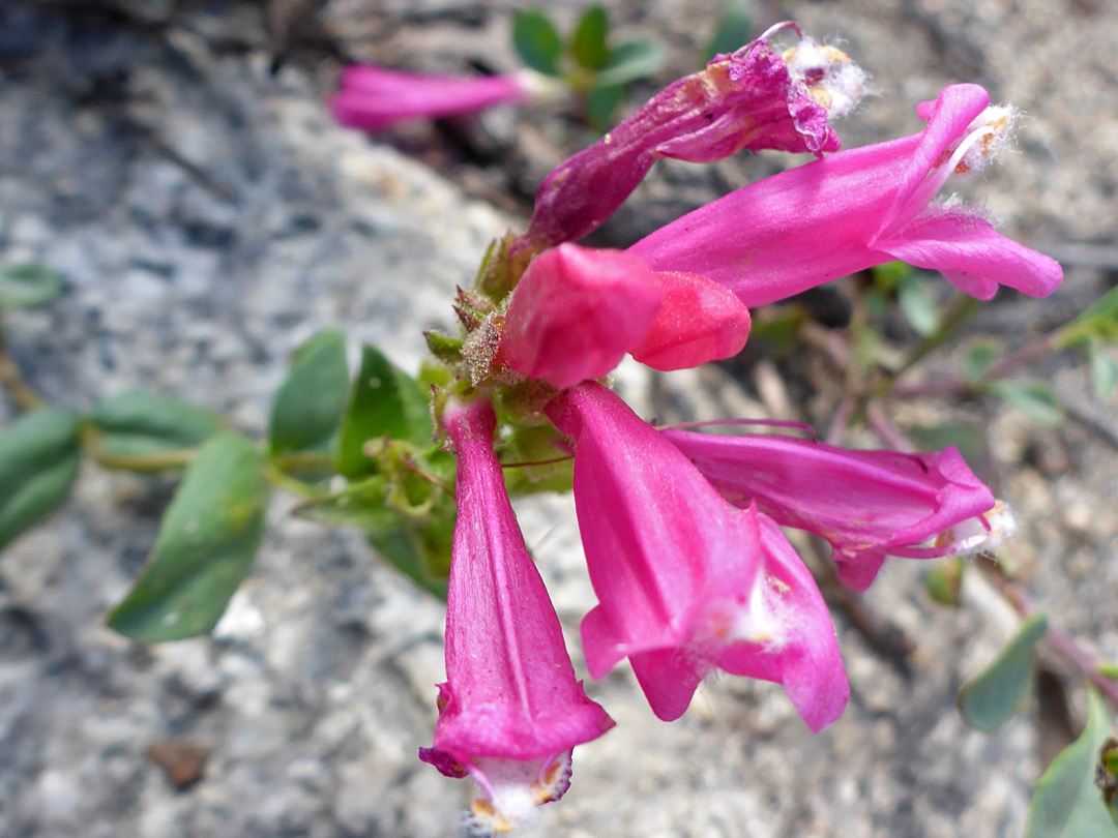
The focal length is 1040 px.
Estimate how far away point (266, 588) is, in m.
0.096
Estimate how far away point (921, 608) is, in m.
0.108
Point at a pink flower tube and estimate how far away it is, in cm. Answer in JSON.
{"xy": [860, 215], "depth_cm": 6.2}
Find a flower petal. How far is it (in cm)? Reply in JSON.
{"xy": [973, 256], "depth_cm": 6.1}
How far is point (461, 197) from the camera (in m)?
0.122
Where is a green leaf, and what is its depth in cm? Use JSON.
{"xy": [200, 545], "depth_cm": 8.3}
